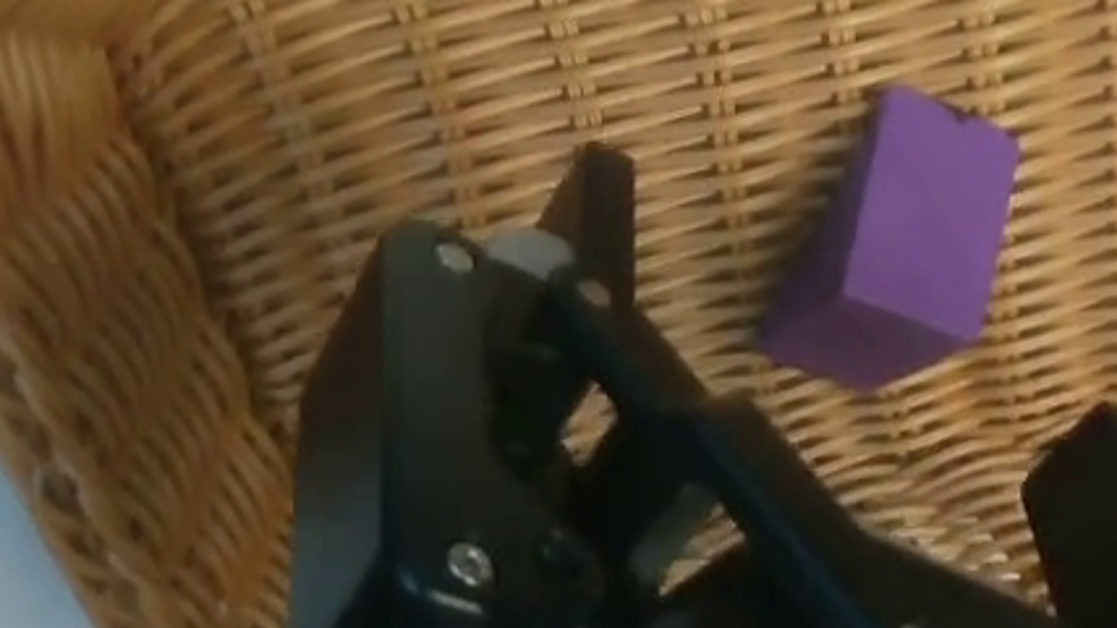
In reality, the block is 3.5 cm wide.
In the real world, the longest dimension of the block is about 5.9 cm.
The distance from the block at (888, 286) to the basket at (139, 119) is 14.2 cm.
